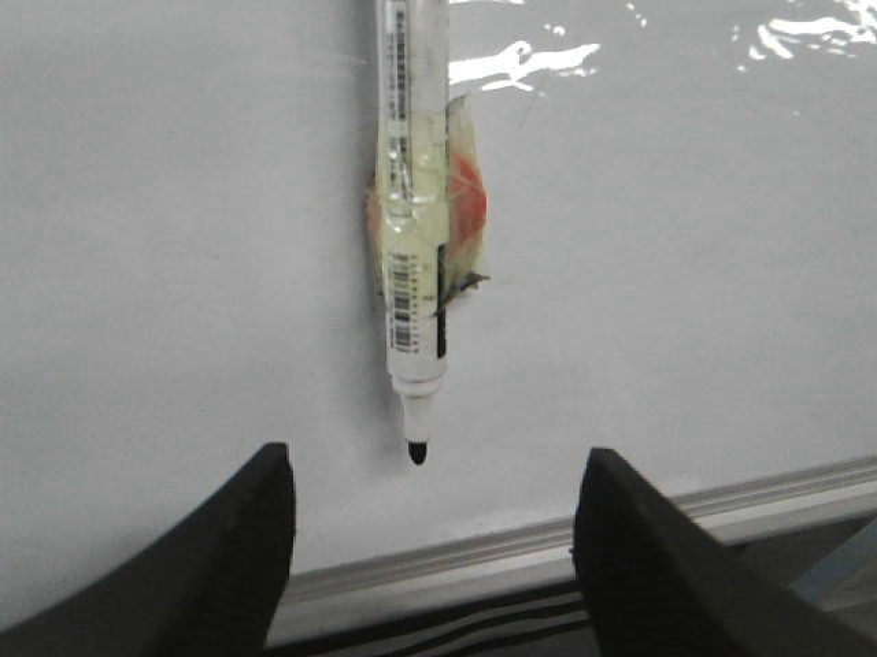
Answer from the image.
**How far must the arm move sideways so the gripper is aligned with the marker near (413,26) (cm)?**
left by 0.4

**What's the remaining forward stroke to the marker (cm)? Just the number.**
5.5

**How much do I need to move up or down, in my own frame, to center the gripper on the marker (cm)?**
up by 7.6

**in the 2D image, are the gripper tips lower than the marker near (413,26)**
yes

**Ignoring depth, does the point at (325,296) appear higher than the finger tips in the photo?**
yes

